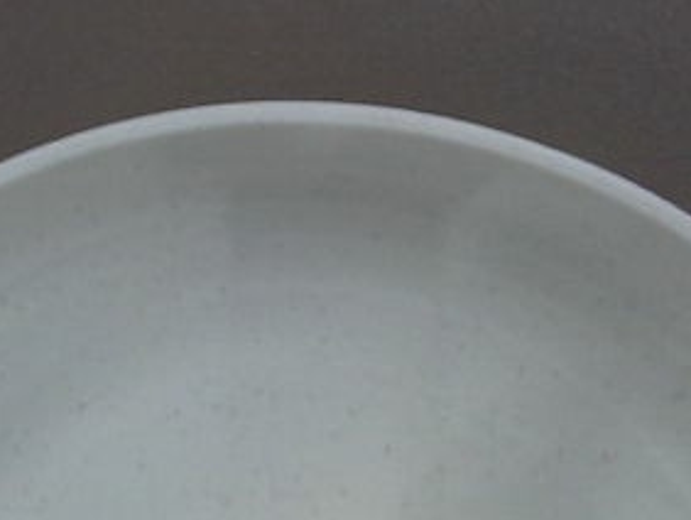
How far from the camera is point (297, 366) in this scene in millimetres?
175

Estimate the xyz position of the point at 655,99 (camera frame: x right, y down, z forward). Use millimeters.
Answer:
(47, -24, 175)

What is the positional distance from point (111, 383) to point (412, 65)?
0.068 meters

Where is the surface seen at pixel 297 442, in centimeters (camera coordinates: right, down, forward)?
(-0.7, 2.8, 17.6)

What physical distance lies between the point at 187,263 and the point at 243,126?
29mm

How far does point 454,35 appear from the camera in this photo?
175 mm

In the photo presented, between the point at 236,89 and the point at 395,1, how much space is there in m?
0.028

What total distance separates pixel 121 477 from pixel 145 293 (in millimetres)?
30

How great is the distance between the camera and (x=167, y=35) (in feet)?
0.577

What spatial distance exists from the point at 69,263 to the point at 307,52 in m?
0.049

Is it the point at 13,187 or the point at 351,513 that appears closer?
the point at 13,187

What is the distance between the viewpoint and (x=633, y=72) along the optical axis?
175mm

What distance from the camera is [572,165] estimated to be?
15.0 centimetres

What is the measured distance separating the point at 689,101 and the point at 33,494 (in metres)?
0.118

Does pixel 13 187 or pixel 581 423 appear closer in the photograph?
pixel 13 187

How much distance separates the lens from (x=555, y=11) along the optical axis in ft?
0.572

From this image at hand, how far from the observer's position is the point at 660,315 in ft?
0.536

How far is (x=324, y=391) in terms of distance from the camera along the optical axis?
0.576 ft

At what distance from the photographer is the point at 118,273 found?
0.170 meters

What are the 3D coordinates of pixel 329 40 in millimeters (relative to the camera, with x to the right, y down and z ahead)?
(-3, -34, 175)
